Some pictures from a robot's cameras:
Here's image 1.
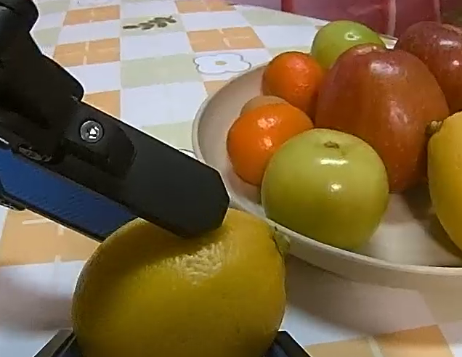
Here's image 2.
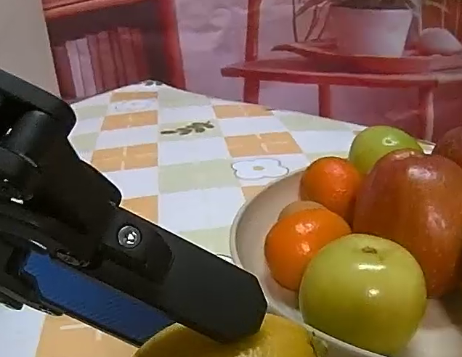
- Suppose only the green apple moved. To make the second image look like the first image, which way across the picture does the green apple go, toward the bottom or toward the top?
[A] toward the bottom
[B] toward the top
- B
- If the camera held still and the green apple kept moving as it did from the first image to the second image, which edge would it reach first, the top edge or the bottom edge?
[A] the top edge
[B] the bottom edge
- B
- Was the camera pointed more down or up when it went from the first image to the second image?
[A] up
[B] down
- A
